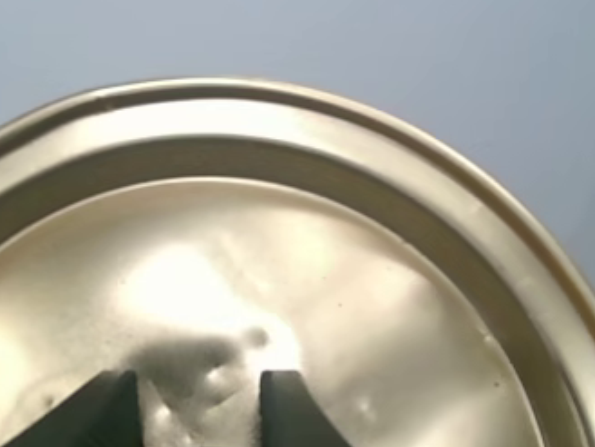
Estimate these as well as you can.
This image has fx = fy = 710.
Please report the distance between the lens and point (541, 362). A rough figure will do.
Around 14 cm
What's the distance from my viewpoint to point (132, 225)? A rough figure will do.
Around 15 cm
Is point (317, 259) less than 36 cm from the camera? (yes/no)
Yes
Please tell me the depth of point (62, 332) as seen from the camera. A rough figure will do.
Around 14 cm
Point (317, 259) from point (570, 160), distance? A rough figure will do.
Around 36 cm
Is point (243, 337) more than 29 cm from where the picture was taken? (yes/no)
No
